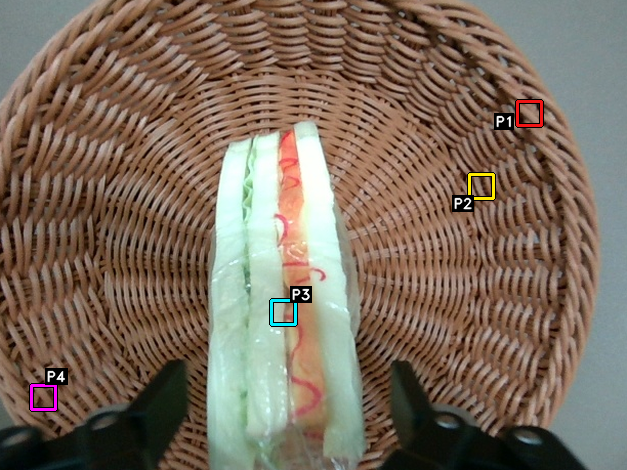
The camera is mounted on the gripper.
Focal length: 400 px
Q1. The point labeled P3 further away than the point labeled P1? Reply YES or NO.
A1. NO

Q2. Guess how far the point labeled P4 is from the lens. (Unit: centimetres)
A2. 19.5

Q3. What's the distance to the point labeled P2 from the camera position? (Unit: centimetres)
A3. 21.3

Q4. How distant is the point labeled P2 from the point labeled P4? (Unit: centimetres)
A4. 24.8

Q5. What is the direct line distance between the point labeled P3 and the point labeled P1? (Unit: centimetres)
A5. 13.5

